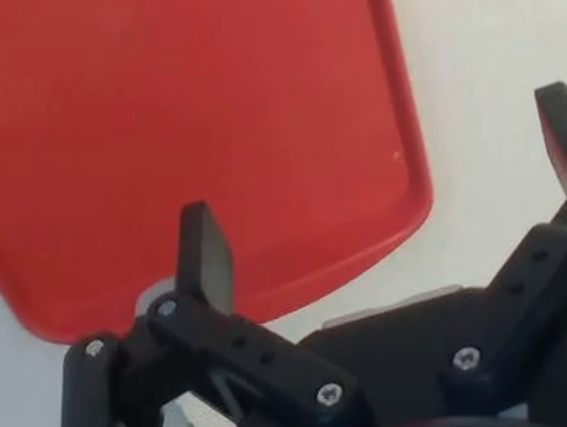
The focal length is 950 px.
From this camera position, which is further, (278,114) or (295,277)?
(295,277)

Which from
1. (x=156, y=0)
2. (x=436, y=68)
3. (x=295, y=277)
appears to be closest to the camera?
(x=156, y=0)

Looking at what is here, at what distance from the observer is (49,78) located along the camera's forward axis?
1.632ft

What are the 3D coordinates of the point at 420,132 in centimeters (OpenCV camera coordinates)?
(7.5, -4.4, 52.7)

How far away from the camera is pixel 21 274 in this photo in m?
0.560

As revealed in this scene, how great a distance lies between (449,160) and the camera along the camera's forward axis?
55.2cm

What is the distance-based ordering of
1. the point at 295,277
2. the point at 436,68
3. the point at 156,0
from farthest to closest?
the point at 295,277
the point at 436,68
the point at 156,0

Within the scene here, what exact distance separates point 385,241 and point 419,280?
0.054m

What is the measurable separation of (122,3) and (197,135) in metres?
0.082

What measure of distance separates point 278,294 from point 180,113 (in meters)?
0.125

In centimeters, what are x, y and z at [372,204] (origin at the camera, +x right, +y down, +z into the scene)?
(5.2, -0.5, 56.2)

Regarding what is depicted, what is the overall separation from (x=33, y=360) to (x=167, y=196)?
0.494 ft

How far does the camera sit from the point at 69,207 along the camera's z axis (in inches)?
21.26

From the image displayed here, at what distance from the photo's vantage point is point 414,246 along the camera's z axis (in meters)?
0.583

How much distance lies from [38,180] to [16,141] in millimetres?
26

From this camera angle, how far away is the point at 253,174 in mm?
543

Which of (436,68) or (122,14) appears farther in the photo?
(436,68)

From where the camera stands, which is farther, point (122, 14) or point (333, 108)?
point (333, 108)

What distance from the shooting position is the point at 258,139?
20.91 inches

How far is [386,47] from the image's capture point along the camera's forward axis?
1.656 feet

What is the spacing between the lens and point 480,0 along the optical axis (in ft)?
1.650

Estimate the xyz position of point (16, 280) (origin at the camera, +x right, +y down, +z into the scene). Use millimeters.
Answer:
(-159, 40, 560)
